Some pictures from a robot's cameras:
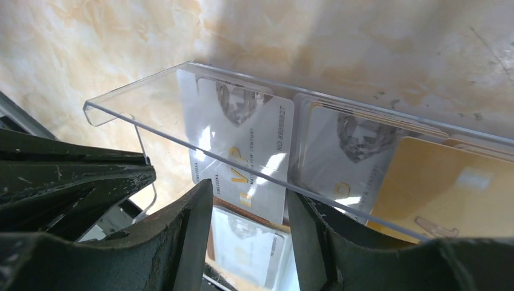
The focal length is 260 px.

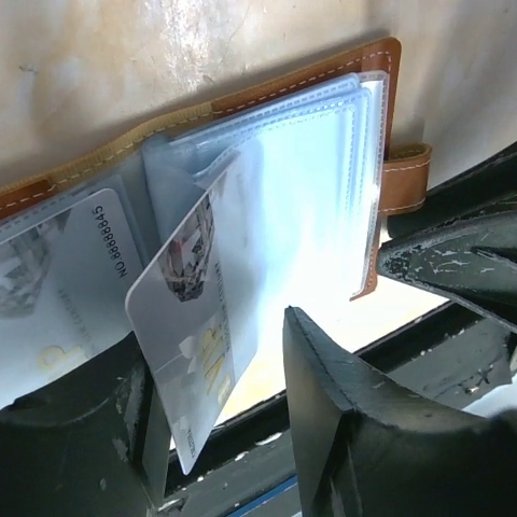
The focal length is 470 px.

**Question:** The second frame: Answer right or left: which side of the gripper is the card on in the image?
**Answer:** left

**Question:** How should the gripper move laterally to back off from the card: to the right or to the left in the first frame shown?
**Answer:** left

